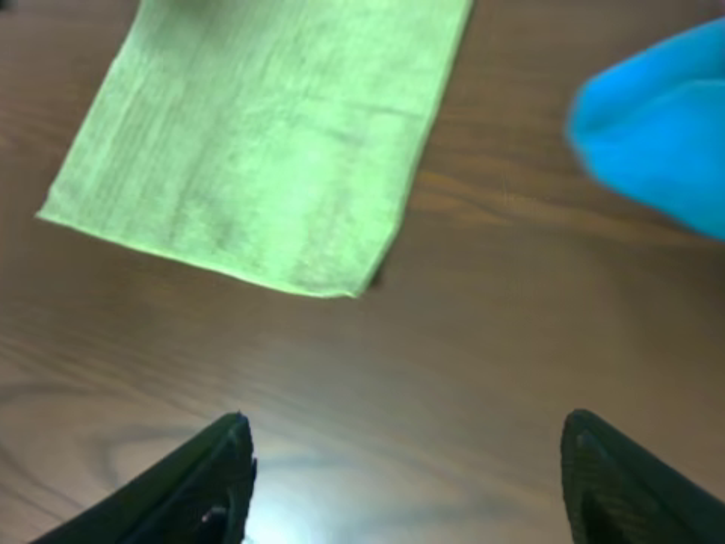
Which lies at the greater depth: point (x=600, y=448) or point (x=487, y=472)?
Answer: point (x=487, y=472)
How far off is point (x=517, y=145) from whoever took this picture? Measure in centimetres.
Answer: 35.3
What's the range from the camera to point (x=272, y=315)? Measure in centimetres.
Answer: 36.4
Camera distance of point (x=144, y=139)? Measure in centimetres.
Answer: 43.2
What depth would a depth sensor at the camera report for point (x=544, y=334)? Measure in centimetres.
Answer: 31.5
